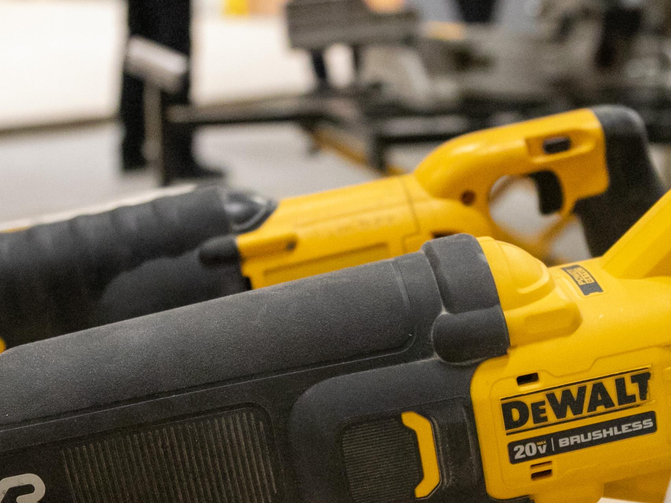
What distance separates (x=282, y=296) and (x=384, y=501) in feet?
0.74

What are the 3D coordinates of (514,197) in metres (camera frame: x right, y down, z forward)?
(0.71, -0.21, 4.72)

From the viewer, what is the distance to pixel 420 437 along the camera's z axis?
3.78 feet

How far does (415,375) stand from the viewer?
1149mm

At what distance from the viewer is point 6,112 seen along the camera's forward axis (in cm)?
642

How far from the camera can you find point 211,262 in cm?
167

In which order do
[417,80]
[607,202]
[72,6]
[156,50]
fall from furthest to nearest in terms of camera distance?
[72,6], [417,80], [156,50], [607,202]

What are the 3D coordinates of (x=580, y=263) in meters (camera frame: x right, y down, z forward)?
(0.26, 0.01, 1.25)

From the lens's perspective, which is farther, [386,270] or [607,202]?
[607,202]

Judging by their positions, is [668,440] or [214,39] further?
[214,39]

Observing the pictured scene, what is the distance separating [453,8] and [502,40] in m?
4.35

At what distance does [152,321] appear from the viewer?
3.92 ft

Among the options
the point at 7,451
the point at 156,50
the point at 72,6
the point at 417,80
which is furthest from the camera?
the point at 72,6

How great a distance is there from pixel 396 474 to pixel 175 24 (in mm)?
4211

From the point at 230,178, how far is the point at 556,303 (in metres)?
3.98

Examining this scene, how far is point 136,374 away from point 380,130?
2.30 m

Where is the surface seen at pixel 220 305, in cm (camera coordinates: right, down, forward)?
(-11, 5, 119)

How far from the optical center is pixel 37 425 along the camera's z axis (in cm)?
114

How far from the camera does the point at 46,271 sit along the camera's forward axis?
166cm

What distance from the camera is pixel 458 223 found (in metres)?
1.73

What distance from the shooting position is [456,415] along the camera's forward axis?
1151mm

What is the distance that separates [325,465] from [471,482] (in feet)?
0.48

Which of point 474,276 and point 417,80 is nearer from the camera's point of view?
point 474,276
